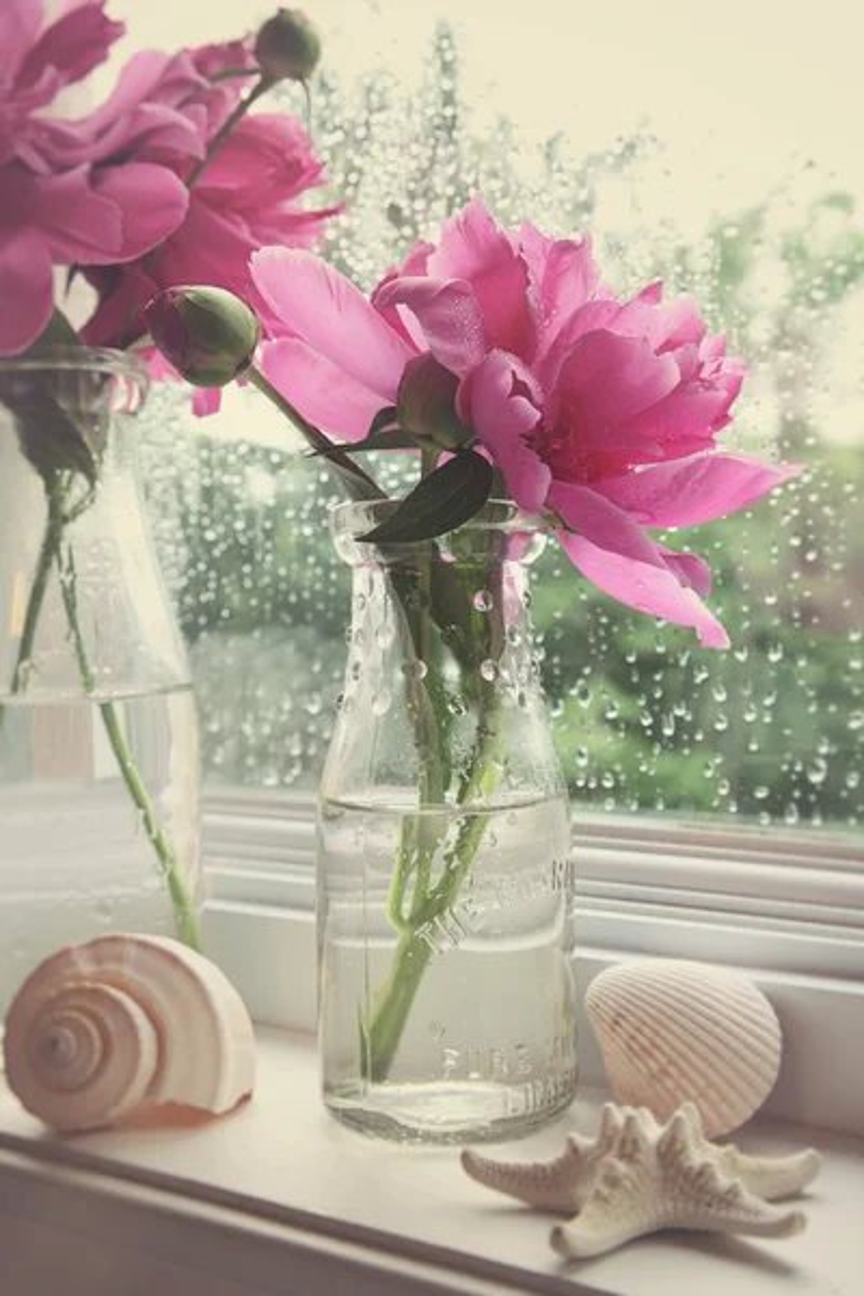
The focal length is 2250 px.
Question: Quick one: is the scallop shell at pixel column 685, row 1040 under 11 centimeters wide? (yes/no)
Answer: yes

Question: From this vantage point, how far off is the scallop shell at pixel column 685, row 1040?
Answer: The depth is 50 centimeters.

Question: Compare the depth of the starfish and the green stem in water at pixel column 132, row 772. Which is farther?
Answer: The green stem in water is farther.

Question: Width of the glass vase at pixel column 443, row 847 please.
Answer: About 6 centimeters, judging by the image.

Question: Measure longest side of the glass vase at pixel column 443, row 847.
Answer: Around 13 centimeters long.

